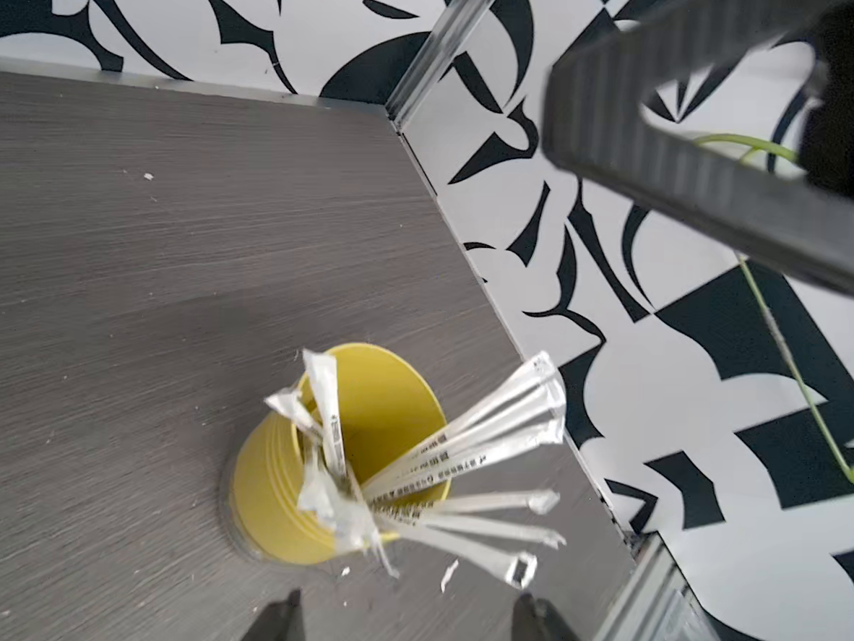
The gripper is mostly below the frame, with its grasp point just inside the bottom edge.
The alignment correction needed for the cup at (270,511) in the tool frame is 8.0 centimetres to the left and 12.7 centimetres down.
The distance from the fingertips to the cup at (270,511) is 22.2 centimetres.
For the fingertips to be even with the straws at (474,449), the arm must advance 18.7 centimetres.
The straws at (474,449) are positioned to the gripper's right.
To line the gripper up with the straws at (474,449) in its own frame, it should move 4.7 centimetres to the right and 10.1 centimetres down.
